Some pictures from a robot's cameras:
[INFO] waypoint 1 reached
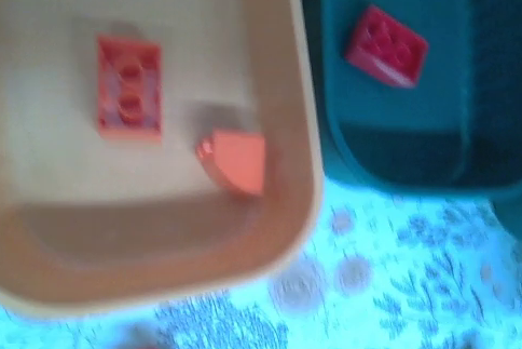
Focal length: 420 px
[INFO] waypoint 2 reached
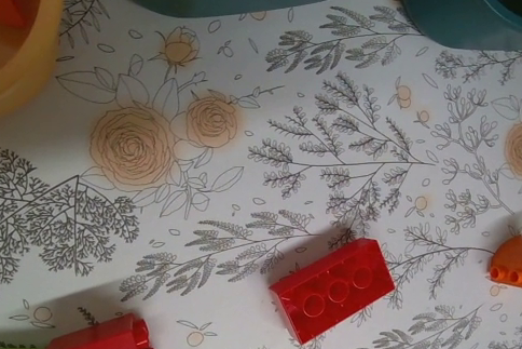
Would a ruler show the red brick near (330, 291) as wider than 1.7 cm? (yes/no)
Yes
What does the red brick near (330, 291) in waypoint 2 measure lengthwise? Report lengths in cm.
The longest side of the red brick near (330, 291) in waypoint 2 is approximately 6.4 cm.
